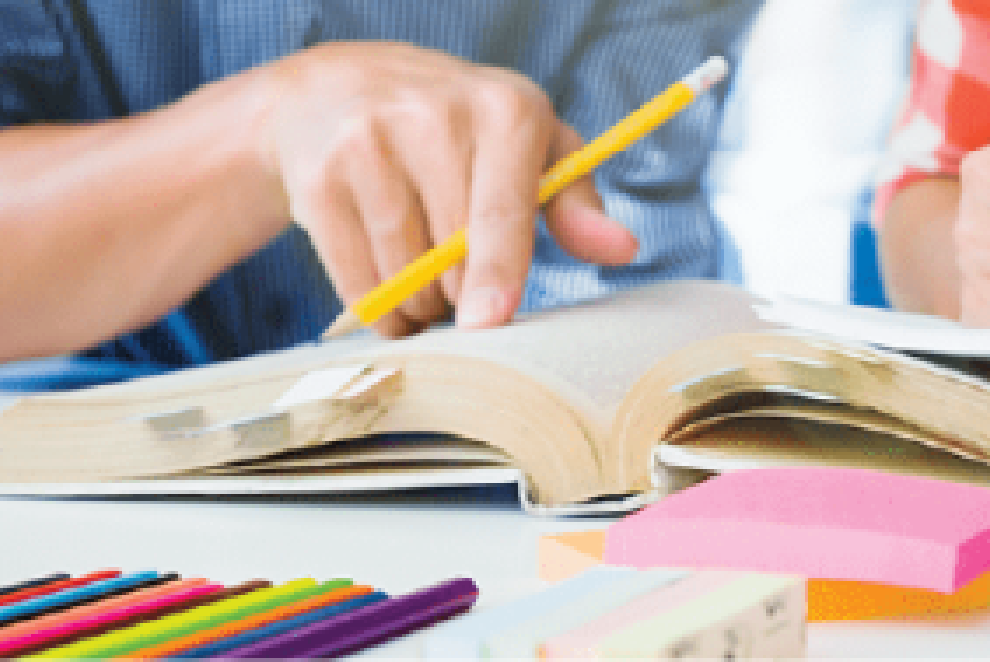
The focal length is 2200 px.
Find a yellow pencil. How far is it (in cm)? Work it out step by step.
Position in the image: (547, 194)
Edges: (323, 338), (725, 61)
Apparent size = √((725 - 323)² + (338 - 61)²) = 488 px
Physical size ≈ 16.5 cm
Distance from the camera = focal length × physical size / apparent size = 2200 × 16.5 / 488 = 74.4 cm
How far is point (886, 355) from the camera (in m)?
0.59
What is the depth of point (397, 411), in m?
0.62
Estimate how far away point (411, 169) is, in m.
0.78
